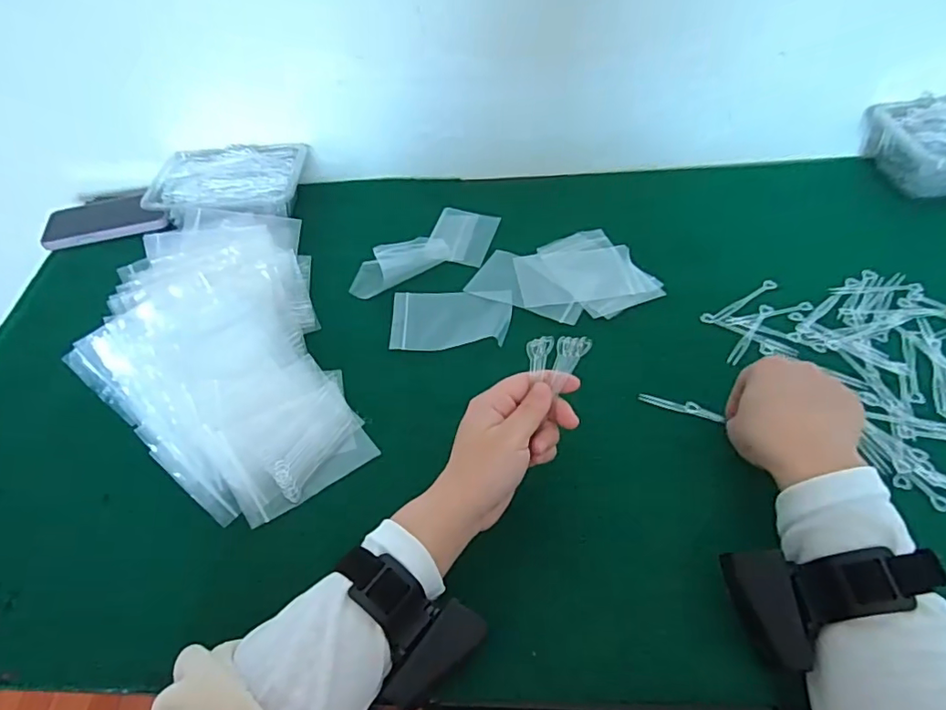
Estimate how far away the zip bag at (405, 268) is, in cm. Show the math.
Edges: (349, 290), (445, 243)
Actual span: about 11.6 cm
Apparent span = sqrt((445 - 349)^2 + (290 - 243)^2) = 107 px
Focal length: about 550 px
Distance from the camera = focal length * actual span / apparent span = 550 * 11.6 / 107 = 59.6 cm
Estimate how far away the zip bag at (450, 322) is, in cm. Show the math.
Edges: (391, 322), (510, 321)
Actual span: about 12.0 cm
Apparent span = sqrt((510 - 391)^2 + (322 - 321)^2) = 119 px
Distance from the camera = focal length * actual span / apparent span = 550 * 12.0 / 119 = 55.5 cm
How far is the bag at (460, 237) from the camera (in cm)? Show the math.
Edges: (431, 231), (490, 245)
Actual span: about 6.9 cm
Apparent span = sqrt((490 - 431)^2 + (245 - 231)^2) = 61 px
Distance from the camera = focal length * actual span / apparent span = 550 * 6.9 / 61 = 62.2 cm
